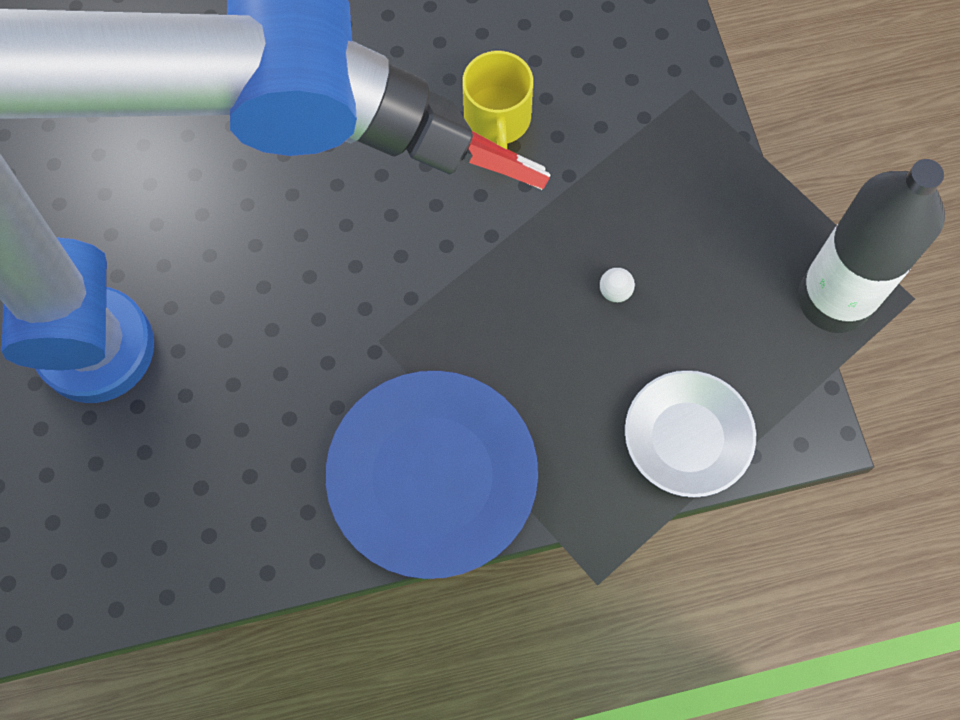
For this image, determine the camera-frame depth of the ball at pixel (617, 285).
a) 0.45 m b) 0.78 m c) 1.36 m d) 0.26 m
c)
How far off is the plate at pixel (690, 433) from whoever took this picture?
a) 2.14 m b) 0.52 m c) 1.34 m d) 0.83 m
c)
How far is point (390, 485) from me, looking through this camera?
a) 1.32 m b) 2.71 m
a)
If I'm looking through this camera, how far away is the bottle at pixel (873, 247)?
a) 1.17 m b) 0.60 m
a)
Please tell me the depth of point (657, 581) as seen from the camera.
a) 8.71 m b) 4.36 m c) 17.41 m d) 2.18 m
d)
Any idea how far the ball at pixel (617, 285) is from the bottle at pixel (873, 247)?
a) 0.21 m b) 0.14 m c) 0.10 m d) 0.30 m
d)
